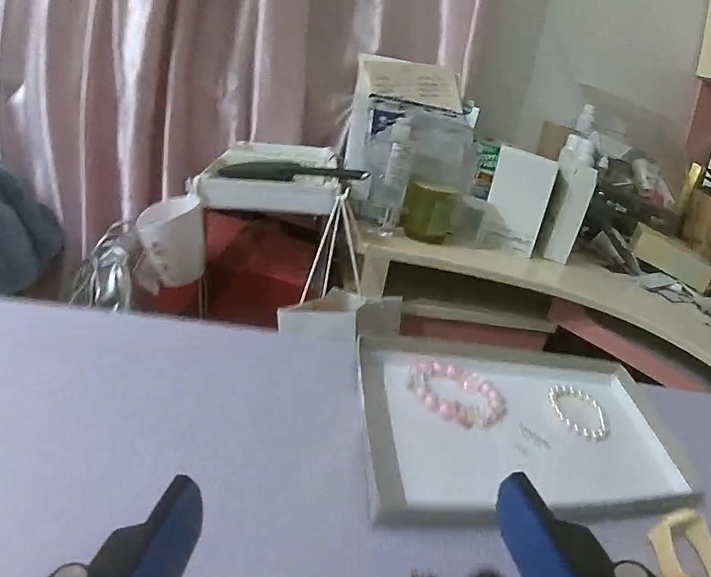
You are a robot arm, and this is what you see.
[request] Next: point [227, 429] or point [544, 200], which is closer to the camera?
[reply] point [227, 429]
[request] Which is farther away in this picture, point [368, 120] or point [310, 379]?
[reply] point [368, 120]
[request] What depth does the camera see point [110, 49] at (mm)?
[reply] 819 millimetres
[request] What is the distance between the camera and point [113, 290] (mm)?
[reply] 760 millimetres
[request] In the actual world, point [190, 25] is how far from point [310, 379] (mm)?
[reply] 836 millimetres
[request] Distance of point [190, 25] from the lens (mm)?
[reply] 835 millimetres
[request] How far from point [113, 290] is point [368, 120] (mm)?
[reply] 538 millimetres
